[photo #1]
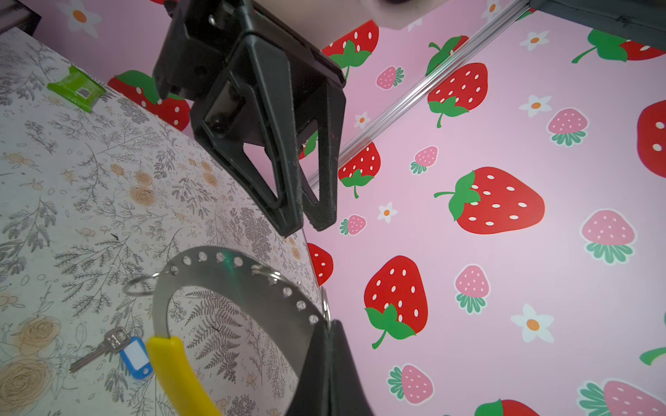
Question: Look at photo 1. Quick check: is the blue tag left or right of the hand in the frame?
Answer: Left.

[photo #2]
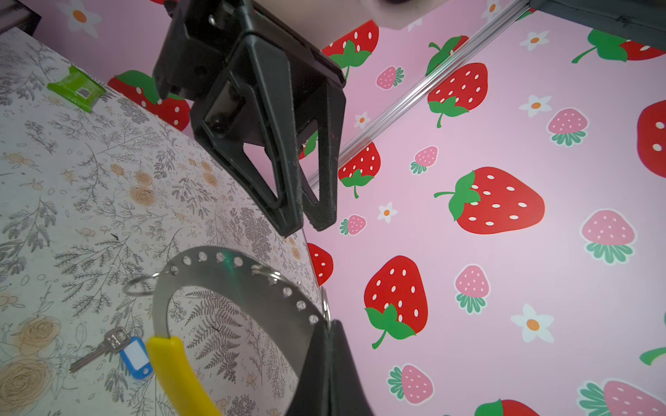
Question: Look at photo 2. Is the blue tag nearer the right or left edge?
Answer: Left.

